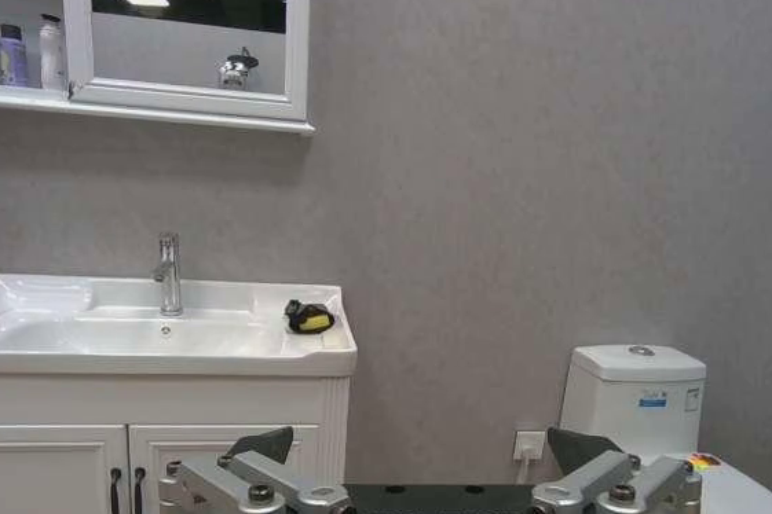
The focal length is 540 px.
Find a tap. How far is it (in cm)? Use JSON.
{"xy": [164, 275], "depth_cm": 123.3}
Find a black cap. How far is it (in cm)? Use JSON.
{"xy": [8, 29], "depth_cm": 109.3}
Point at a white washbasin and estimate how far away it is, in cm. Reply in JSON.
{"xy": [76, 325], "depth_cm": 119.1}
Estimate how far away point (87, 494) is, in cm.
94.7
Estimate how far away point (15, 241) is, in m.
1.245
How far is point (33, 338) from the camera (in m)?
1.102
